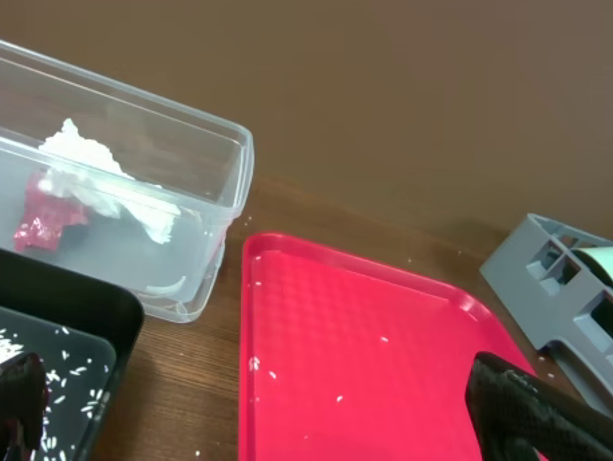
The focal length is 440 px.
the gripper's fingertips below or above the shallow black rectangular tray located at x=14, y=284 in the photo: Below
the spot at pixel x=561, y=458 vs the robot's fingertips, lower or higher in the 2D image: Lower
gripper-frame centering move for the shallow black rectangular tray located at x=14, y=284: 160 mm to the left and 88 mm down
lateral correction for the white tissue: Left
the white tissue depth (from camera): 279 mm
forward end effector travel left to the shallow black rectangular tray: 162 mm
